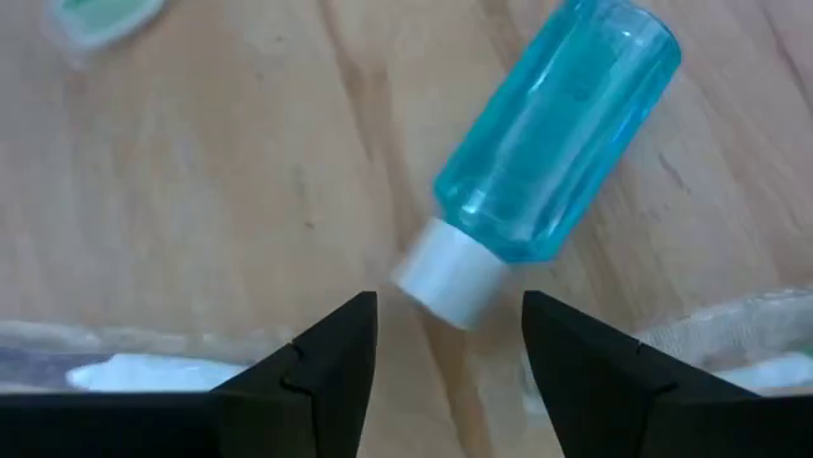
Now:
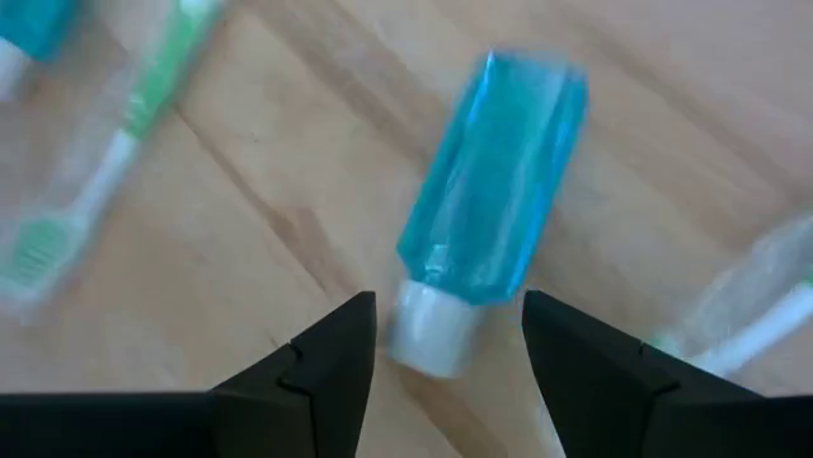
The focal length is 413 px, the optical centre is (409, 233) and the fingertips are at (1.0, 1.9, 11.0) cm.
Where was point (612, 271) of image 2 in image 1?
[656, 257]
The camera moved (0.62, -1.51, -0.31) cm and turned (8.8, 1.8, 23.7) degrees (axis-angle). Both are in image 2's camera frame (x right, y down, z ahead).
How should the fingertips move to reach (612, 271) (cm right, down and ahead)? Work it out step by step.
Match in image 1: (656, 257)
Lens distortion: small
Without the rotation = (656, 257) rotated by (-8.8, -1.8, -23.7) degrees = (641, 221)
Parallax in y = 221 - 271 = -50 px
Pixels from centre = 221 - 233 = -12 px
Depth = (focal length × move down - pixels from centre × move ahead) / parallax = (413 × (-1.51) - (-12) × (-0.31)) / (-50) = (-623.63 - 3.72) / (-50) = -627.35 / (-50) = 12.5 cm
Right of the camera = (x - centre x) × depth / focal length = (612 - 409) × 12.5 / 413 = 6.1 cm
Down from the camera = (y - centre y) × depth / focal length = (271 - 233) × 12.5 / 413 = 1.2 cm
From the fingertips = (right, down, depth) - fingertips = (6.1, 1.2, 12.5) - (1.0, 1.9, 11.0) = (5.1, -0.7, 1.5) cm
Between the fingers? no
